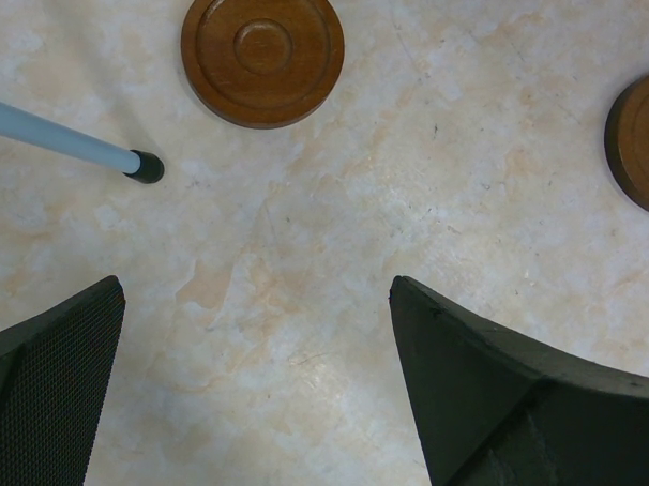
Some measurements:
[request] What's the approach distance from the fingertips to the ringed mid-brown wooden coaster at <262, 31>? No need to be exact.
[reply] About 22 centimetres.
